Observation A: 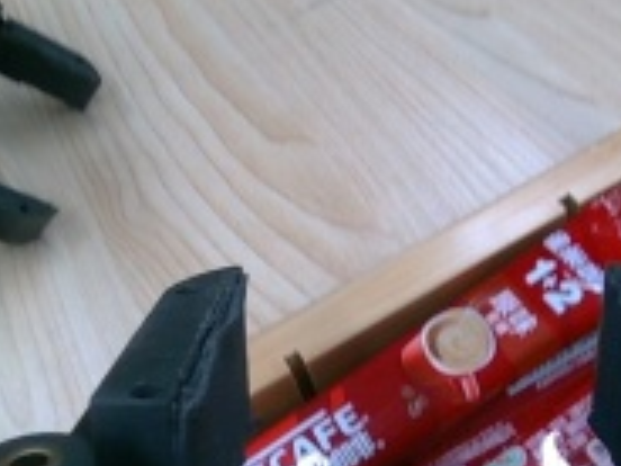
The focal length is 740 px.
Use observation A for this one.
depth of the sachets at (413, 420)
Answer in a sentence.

The depth at the sachets at (413, 420) is 5.5 inches.

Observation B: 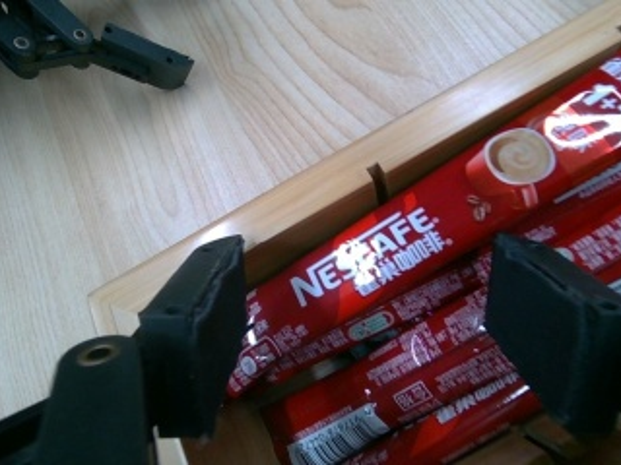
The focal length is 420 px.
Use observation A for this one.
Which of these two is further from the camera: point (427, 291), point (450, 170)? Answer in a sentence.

Of point (427, 291) and point (450, 170), the camera is farther from point (450, 170).

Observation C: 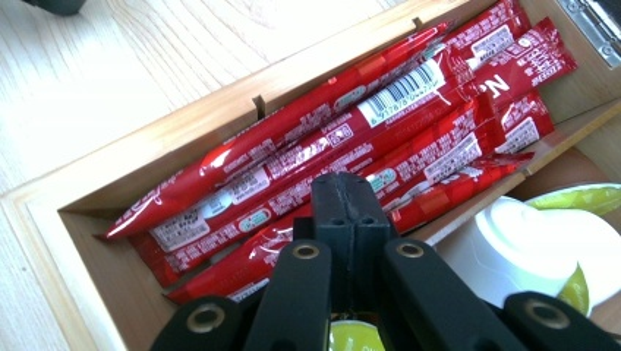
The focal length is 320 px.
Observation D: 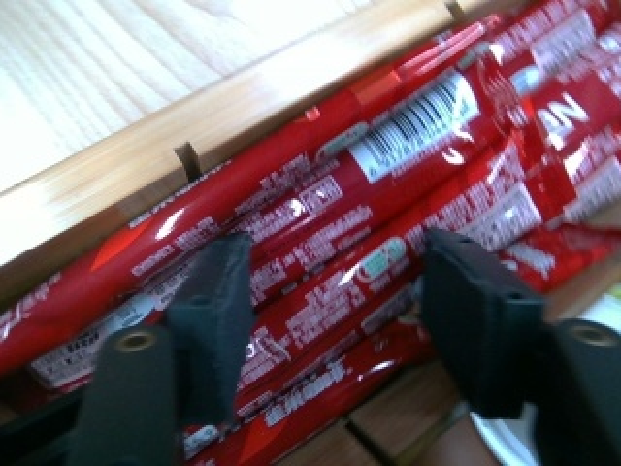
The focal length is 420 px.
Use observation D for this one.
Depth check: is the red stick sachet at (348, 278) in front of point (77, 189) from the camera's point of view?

no

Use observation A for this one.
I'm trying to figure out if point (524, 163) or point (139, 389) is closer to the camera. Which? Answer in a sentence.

Measured from the camera, the closer of point (524, 163) and point (139, 389) is point (139, 389).

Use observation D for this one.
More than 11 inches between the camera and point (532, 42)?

no

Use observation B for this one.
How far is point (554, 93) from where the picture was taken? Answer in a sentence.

Point (554, 93) has a depth from the camera of 4.0 inches.

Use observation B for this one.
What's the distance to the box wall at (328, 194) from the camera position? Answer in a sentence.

The box wall at (328, 194) appears at a camera distance of 4.0 inches.

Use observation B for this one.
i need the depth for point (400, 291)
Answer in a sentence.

From the lens, point (400, 291) is about 4.4 inches away.

